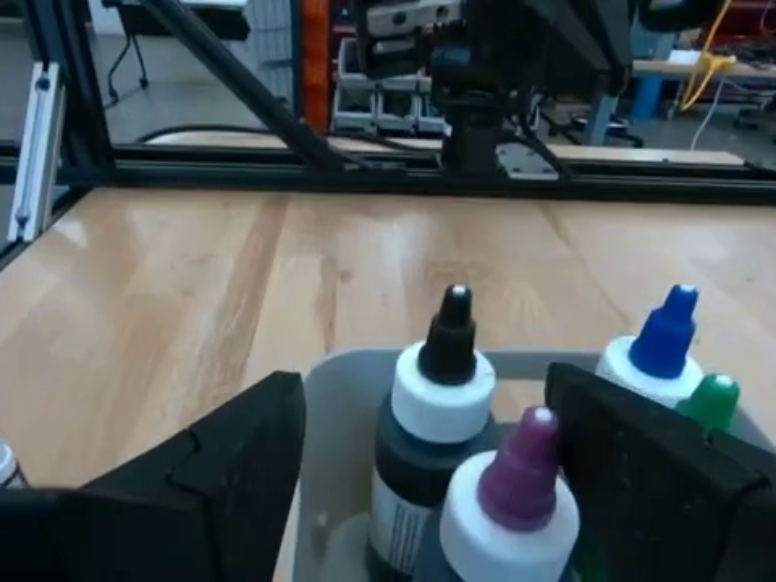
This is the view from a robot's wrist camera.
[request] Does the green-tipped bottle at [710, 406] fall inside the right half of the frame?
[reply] yes
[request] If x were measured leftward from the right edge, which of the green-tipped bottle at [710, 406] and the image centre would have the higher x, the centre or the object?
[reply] the centre
